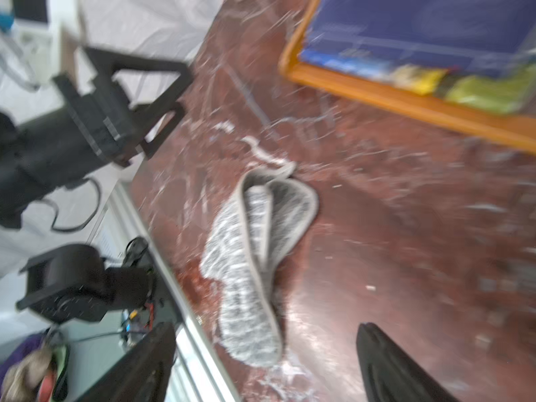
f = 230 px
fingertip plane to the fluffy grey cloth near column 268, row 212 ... 13.9 cm
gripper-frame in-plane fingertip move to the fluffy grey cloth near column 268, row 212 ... Right 0.2 cm; down 2.4 cm
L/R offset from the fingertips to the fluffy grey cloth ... Right 0.2 cm
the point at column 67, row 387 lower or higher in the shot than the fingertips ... Lower
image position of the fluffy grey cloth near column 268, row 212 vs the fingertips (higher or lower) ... Higher
